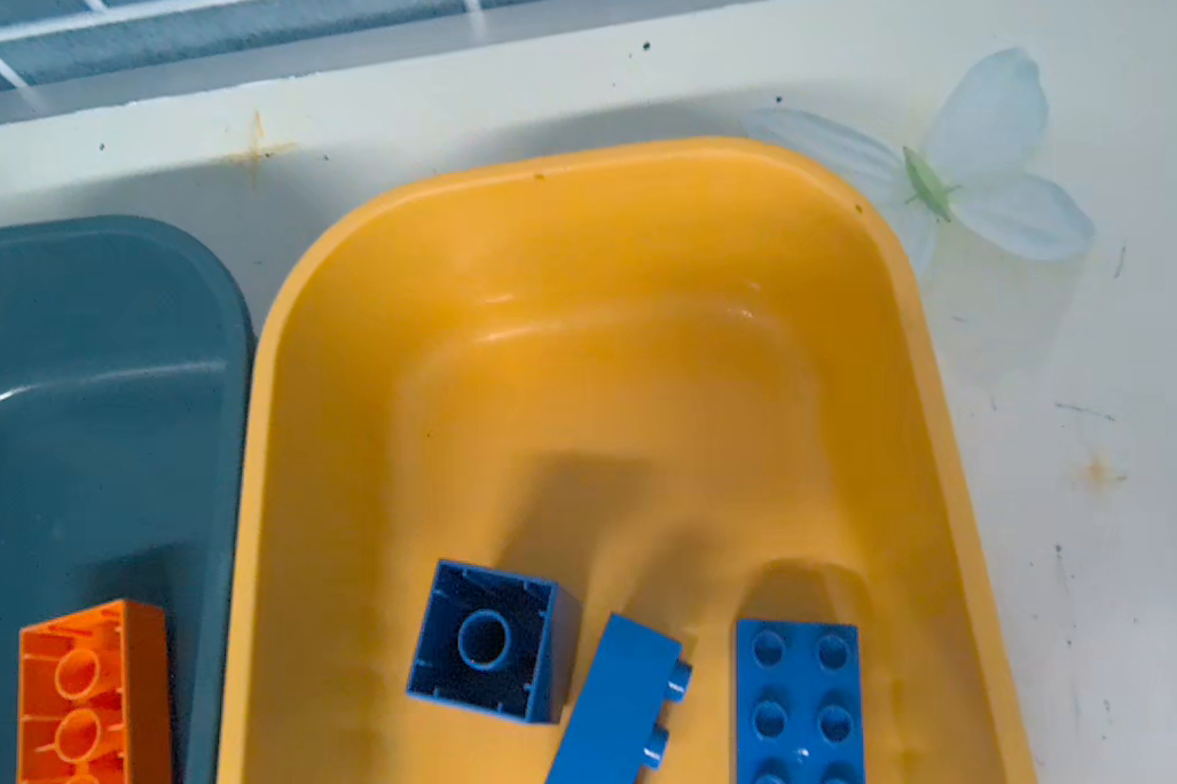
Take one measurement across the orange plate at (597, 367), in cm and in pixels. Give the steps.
Physical size ≈ 16.4 cm
Edges: (234, 610), (994, 610)
Apparent size = 994 − 234 = 760 px
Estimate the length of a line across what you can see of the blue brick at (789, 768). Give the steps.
Physical size ≈ 3.1 cm
Edges: (736, 770), (865, 767)
Apparent size = √((865 − 736)² + (770 − 767)²) = 129 px
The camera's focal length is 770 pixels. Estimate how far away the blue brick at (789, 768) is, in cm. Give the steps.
Distance from the camera = focal length × physical size ÷ apparent size = 770 × 3.1 ÷ 129 = 18.5 cm
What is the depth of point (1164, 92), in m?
0.270
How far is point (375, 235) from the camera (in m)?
0.212
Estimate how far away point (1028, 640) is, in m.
0.218
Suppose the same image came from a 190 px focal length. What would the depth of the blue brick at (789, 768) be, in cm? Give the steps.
Distance from the camera = focal length × physical size ÷ apparent size = 190 × 3.1 ÷ 129 = 4.6 cm
